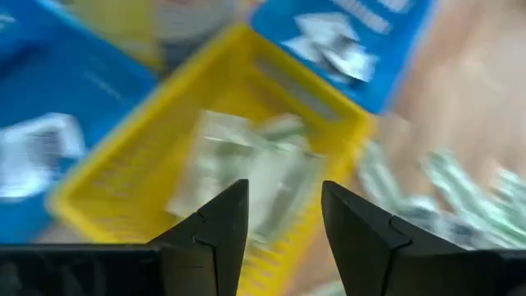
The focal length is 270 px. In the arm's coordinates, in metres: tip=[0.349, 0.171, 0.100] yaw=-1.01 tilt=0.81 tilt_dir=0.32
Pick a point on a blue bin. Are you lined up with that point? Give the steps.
Blue bin: pixel (68, 75)
Where the gripper would land if lowered vertically: (253, 224)
Offset right in the picture ~ -0.138 m
Offset up in the picture ~ 0.101 m
Picture right, in the arm's axes = (cos(yaw), sin(yaw)) = (cos(-1.01), sin(-1.01)) = (0.532, -0.847)
Picture up, in the arm's axes = (-sin(yaw), cos(yaw)) = (0.847, 0.532)
Move = offset right * picture right + offset up * picture up = -0.138 * (0.532, -0.847) + 0.101 * (0.847, 0.532) = (0.012, 0.171) m
Target = tip + move = (0.349, 0.171) + (0.012, 0.171) = (0.361, 0.342) m
Distance to move = sqrt(0.012**2 + 0.171**2) = 0.171 m
Lined up (within 0.02 m)? 0.171 >= 0.02, so no
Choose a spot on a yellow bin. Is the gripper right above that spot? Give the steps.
Yellow bin: pixel (242, 79)
Where the gripper would land if lowered vertically: (253, 224)
Offset right in the picture ~ -0.012 m
Offset up in the picture ~ 0.110 m
Picture right, in the arm's axes = (cos(yaw), sin(yaw)) = (cos(-1.01), sin(-1.01)) = (0.532, -0.847)
Picture up, in the arm's axes = (-sin(yaw), cos(yaw)) = (0.847, 0.532)
Move = offset right * picture right + offset up * picture up = -0.012 * (0.532, -0.847) + 0.110 * (0.847, 0.532) = (0.087, 0.069) m
Target = tip + move = (0.349, 0.171) + (0.087, 0.069) = (0.436, 0.240) m
Distance to move = sqrt(0.087**2 + 0.069**2) = 0.111 m
Lined up (within 0.02 m)? 0.111 >= 0.02, so no
